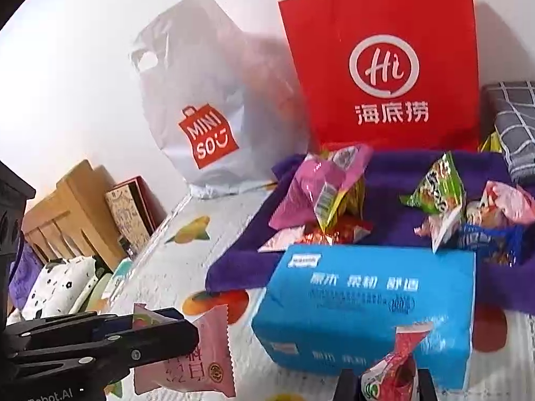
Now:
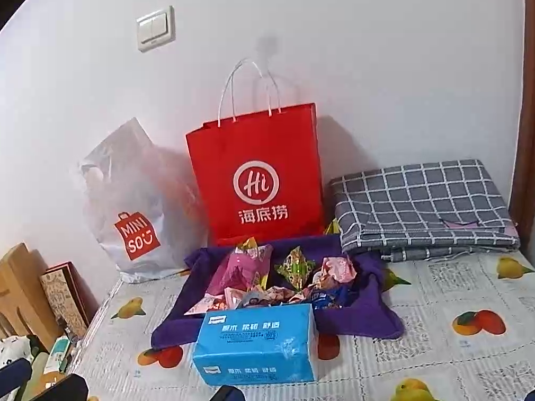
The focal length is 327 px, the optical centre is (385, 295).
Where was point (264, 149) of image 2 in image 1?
[397, 21]
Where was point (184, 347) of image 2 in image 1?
[251, 294]
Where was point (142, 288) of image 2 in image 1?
[213, 205]
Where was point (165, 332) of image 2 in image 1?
[225, 267]
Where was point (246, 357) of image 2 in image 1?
[351, 337]
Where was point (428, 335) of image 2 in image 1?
out of view
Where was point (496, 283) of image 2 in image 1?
out of view
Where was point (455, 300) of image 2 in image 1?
out of view
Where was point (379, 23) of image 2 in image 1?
out of view
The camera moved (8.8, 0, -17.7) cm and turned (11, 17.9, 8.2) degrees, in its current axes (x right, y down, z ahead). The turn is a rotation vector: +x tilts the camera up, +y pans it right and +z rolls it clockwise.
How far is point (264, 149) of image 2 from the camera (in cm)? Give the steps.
Match in image 1: (397, 21)
Lens distortion: too large to triangulate
Depth by eye ≈ 48.6 cm
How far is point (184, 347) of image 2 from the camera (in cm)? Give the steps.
Match in image 1: (251, 294)
Lens distortion: too large to triangulate
Depth by eye ≈ 43.3 cm
